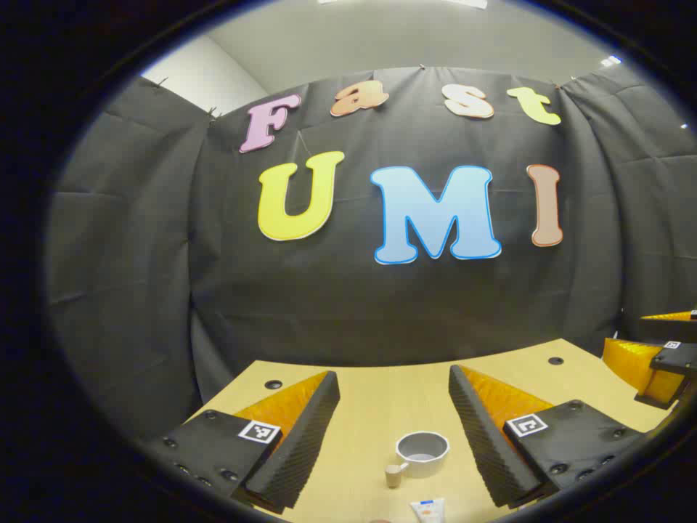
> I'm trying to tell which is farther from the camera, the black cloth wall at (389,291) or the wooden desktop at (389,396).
black cloth wall
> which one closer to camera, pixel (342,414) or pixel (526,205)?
pixel (342,414)
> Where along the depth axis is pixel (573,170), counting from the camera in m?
0.569
